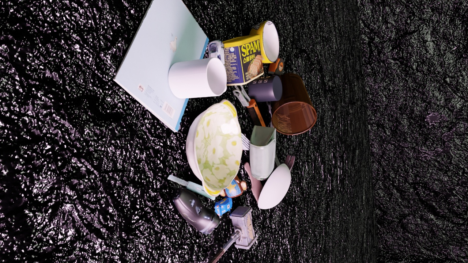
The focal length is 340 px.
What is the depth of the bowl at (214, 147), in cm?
74.8
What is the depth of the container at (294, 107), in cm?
104.5
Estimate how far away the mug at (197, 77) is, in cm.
68.1
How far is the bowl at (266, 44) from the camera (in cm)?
96.7
